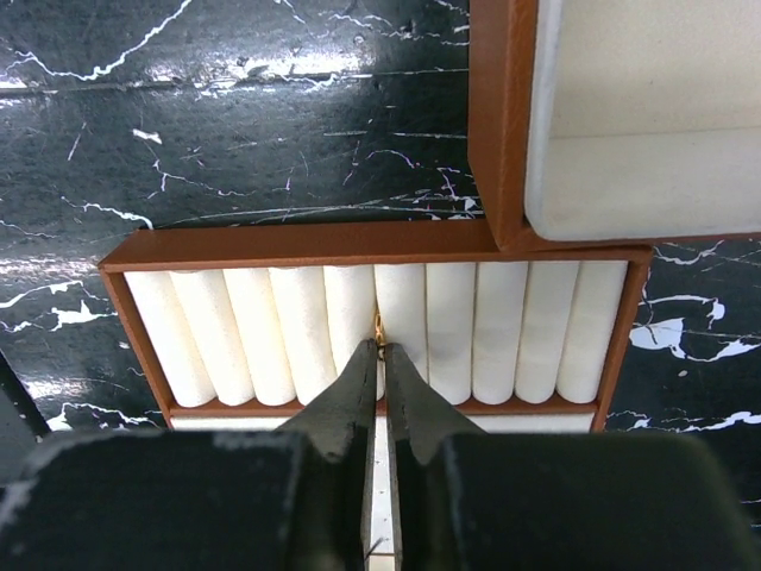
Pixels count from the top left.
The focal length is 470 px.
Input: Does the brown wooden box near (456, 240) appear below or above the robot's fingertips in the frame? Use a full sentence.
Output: In the frame, the brown wooden box near (456, 240) is above the robot's fingertips.
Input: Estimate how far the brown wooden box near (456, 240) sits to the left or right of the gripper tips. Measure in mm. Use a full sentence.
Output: Taken left-right from the claw, the brown wooden box near (456, 240) is located 22 millimetres to the right.
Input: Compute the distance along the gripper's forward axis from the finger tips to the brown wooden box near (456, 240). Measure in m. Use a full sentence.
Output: Along the gripper's pointing direction, the brown wooden box near (456, 240) lies ahead of the fingertips by 0.014 metres.
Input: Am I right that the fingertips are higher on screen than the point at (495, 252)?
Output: No.
